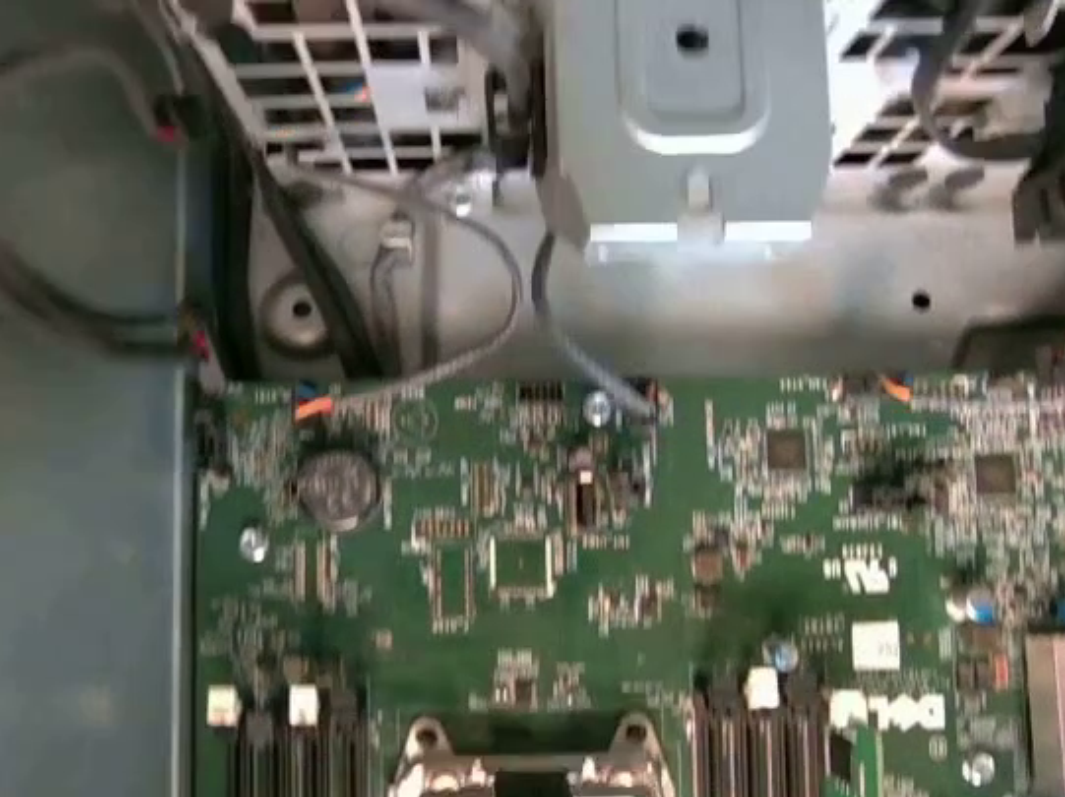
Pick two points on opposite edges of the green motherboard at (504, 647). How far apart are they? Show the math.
Physical span ~ 22.7 cm
Edge pixels: (195, 640), (1024, 661)
Apparent span = sqrt((1024 - 195)**2 + (661 - 640)**2) = 829 px
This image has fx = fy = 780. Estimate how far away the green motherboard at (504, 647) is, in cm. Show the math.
Distance from the camera = focal length * physical span / apparent span = 780 * 22.7 / 829 = 21.4 cm
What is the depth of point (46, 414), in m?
0.146
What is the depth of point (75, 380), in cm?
15.8
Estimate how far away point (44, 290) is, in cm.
13.1
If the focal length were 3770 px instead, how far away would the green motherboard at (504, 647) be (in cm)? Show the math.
Distance from the camera = focal length * physical span / apparent span = 3770 * 22.7 / 829 = 103.2 cm
